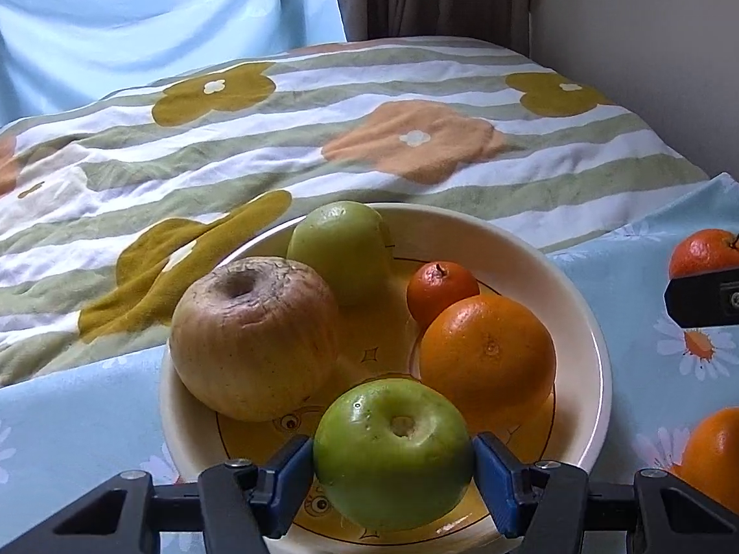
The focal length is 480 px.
If this photo were flipped horizontally, left to right, would the wrinkled brownish apple at column 254, row 336 be on the right or left side of the big orange at column 487, row 356?
Answer: Right.
Someone named the side of the wrinkled brownish apple at column 254, row 336 that the green apple at column 393, row 455 is on and got it right. Which side did they name, right or left?
Answer: Right.
In a 1x2 grid whose cells are indexed by decreasing x, which cell contains the big orange at column 487, row 356, column 1 or column 0?
Answer: Column 0.
